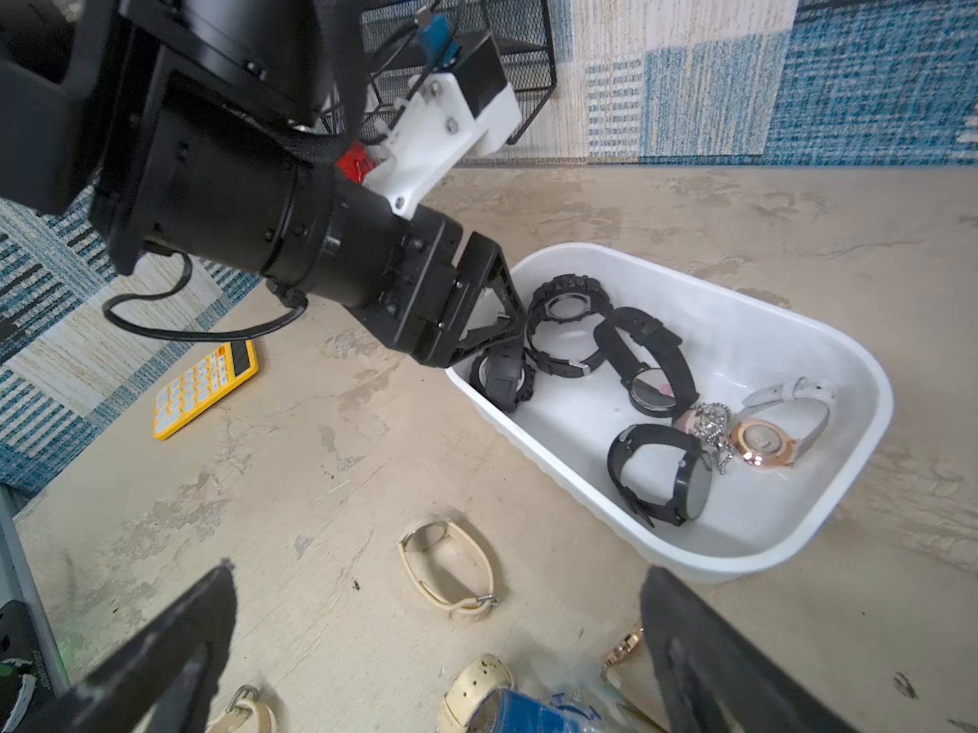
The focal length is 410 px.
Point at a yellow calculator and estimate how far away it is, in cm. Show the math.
Pixel: (206, 388)
Edges: (152, 422), (254, 347)
Apparent size = sqrt((254 - 152)**2 + (422 - 347)**2) = 127 px
Actual size ~ 14.5 cm
Depth = focal length * actual size / apparent size = 410 * 14.5 / 127 = 46.8 cm
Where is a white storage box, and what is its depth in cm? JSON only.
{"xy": [764, 339], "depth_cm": 27.0}
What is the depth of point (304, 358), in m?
0.492
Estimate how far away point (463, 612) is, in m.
0.253
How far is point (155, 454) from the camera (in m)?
0.472
